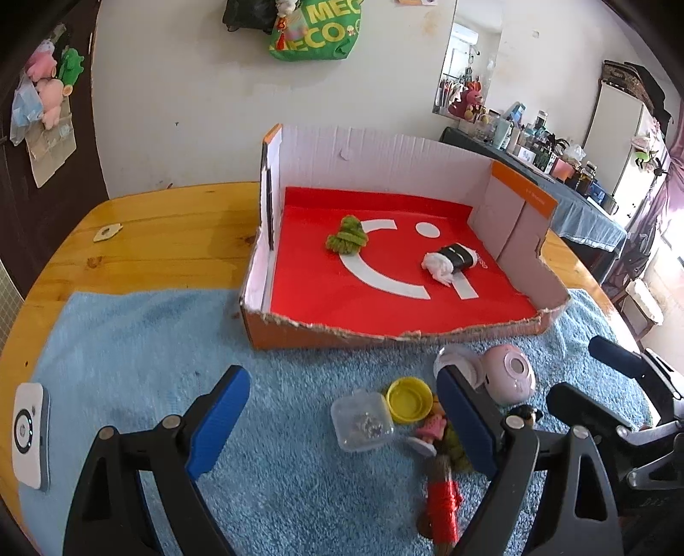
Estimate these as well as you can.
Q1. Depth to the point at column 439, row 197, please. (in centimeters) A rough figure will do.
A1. 33 cm

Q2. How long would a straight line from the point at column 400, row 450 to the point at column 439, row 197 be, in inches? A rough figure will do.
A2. 12 in

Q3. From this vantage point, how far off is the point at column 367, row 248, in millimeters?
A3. 274 mm

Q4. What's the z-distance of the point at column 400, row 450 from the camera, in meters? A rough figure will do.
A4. 0.14 m

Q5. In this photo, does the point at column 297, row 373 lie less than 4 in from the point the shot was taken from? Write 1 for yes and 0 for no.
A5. 0

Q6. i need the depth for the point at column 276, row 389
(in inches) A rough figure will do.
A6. 6 in

